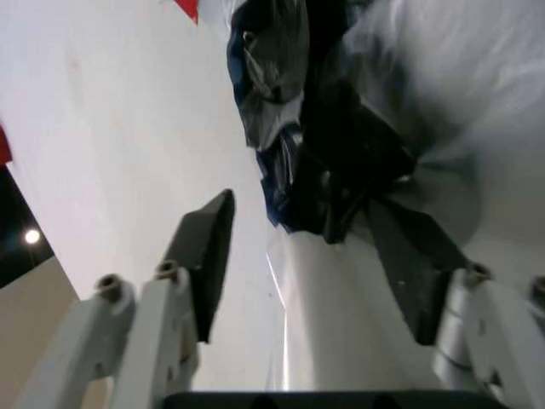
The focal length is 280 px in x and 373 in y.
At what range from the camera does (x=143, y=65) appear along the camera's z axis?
9.56 inches

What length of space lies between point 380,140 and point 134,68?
0.23 metres

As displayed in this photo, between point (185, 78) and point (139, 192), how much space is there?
0.15 m

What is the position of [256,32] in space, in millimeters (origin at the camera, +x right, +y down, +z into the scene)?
(-6, -57, 119)

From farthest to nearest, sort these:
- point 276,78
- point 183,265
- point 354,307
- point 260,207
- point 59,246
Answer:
1. point 59,246
2. point 260,207
3. point 354,307
4. point 276,78
5. point 183,265

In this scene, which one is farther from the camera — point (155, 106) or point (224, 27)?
point (155, 106)

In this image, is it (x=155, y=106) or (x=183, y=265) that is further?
(x=155, y=106)

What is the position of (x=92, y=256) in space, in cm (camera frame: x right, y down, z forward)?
(-34.3, 7.1, 53.0)

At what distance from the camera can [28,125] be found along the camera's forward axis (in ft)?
1.71

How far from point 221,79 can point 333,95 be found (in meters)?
0.10

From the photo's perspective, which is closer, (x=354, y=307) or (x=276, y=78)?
(x=276, y=78)

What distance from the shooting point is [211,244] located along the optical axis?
0.10 m

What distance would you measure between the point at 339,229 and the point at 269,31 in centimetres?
7.0

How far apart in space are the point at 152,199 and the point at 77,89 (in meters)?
0.16

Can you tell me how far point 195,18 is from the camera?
187mm

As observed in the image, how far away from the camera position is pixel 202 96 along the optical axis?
0.21 metres

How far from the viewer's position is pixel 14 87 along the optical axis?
50.1 centimetres

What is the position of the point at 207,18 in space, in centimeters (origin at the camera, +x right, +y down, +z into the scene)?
(-4.1, -9.3, 18.1)

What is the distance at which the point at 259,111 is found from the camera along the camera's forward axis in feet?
0.41

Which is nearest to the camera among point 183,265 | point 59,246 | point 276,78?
point 183,265

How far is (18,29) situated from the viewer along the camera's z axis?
0.41 metres

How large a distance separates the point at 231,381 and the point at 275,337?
11.6cm

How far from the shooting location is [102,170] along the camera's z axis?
37.2cm
